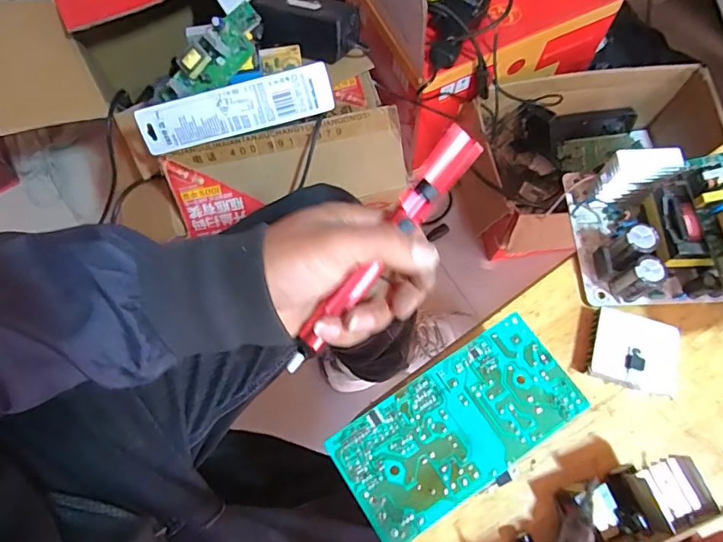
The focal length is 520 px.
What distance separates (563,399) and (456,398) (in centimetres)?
6.5

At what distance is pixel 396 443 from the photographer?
0.308 m

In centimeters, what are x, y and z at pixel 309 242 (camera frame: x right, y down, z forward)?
(-2.9, -1.6, 29.0)

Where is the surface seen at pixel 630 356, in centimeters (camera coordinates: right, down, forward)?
(18.0, 5.7, 34.5)

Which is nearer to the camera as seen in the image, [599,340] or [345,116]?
[599,340]

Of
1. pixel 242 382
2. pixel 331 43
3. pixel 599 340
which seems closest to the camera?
pixel 599 340

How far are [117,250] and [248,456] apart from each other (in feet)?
1.711

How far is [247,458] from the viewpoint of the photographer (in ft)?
2.357

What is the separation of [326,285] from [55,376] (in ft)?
0.539

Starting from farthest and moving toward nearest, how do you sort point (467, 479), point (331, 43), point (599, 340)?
point (331, 43) → point (599, 340) → point (467, 479)

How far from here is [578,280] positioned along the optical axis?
1.251 ft

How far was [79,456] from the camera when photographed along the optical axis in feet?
1.345

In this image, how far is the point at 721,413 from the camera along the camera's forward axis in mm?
347

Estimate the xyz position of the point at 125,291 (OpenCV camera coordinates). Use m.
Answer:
(-0.126, 0.011, 0.276)

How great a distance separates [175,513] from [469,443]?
0.288m

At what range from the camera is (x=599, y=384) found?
1.170ft

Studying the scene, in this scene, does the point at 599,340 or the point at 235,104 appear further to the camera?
the point at 235,104

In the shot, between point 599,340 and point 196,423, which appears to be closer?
point 599,340

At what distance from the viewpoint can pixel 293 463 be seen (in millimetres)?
700

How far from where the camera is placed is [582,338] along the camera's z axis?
36.6 centimetres

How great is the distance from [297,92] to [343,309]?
1.287 ft

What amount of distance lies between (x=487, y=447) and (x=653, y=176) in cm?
22.1

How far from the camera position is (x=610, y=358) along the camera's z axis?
0.347 m
